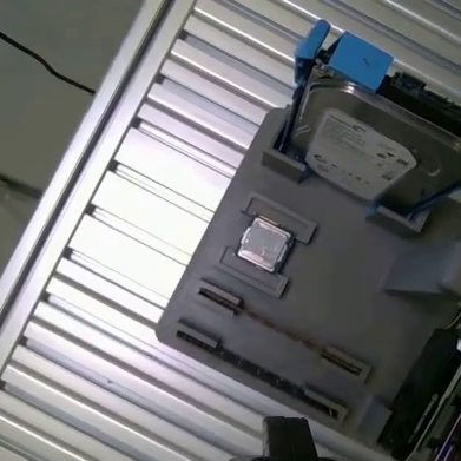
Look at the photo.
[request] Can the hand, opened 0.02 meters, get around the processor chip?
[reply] No.
